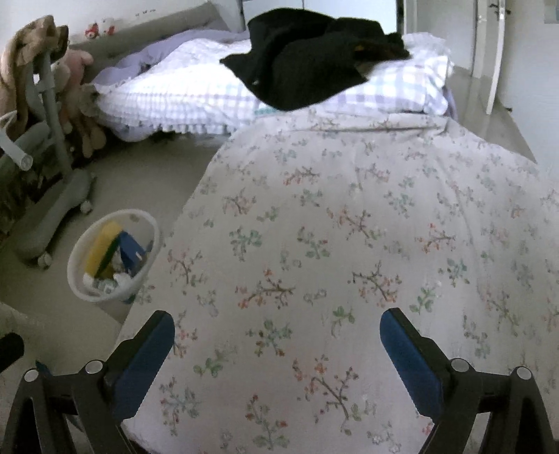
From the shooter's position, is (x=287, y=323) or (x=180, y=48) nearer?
(x=287, y=323)

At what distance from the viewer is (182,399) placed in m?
0.191

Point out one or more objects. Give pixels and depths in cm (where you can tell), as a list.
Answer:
- floral cloth (349, 244): 29.7 cm
- bin (145, 251)

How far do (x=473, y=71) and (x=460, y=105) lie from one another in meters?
1.805

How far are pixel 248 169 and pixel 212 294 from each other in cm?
22.8

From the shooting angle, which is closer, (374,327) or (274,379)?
(274,379)

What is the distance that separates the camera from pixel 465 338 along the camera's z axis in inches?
7.94

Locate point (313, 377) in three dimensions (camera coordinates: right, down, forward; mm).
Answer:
(28, 123, 202)

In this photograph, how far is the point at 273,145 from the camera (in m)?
0.464

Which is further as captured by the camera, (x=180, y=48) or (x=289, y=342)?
(x=180, y=48)

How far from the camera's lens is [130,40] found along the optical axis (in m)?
1.174

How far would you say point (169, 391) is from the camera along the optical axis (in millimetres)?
197

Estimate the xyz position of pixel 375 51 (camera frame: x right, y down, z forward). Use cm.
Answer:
(21.2, -41.5, 44.6)

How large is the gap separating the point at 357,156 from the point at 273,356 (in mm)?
337

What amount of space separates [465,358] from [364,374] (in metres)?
0.108

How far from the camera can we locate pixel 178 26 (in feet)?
4.705

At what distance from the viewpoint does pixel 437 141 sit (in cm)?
43.3

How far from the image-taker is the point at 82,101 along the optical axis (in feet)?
3.199
